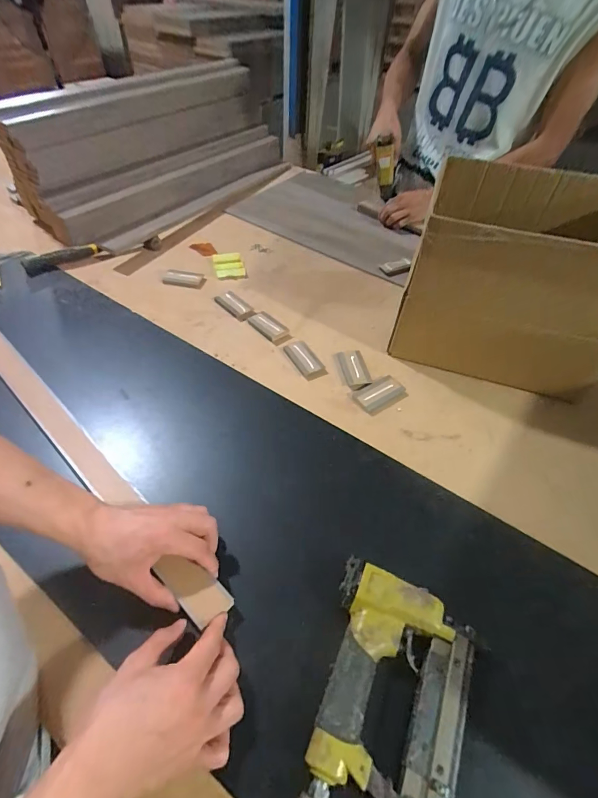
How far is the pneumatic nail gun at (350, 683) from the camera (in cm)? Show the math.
Opposite edges: (358, 558), (322, 797)
Actual span ~ 21.2 cm
Span in the image = sqrt((358 - 322)**2 + (797 - 558)**2) = 242 px
Focal length ~ 390 px
Depth = focal length * actual span / span in the image = 390 * 21.2 / 242 = 34.2 cm
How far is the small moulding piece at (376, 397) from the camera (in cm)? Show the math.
Opposite edges: (358, 406), (401, 384)
Actual span ~ 7.6 cm
Span in the image = sqrt((401 - 358)**2 + (406 - 384)**2) = 48 px
Depth = focal length * actual span / span in the image = 390 * 7.6 / 48 = 61.8 cm
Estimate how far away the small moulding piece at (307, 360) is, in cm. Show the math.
Opposite edges: (290, 342), (318, 377)
Actual span ~ 7.7 cm
Span in the image = sqrt((318 - 290)**2 + (377 - 342)**2) = 45 px
Depth = focal length * actual span / span in the image = 390 * 7.7 / 45 = 66.7 cm
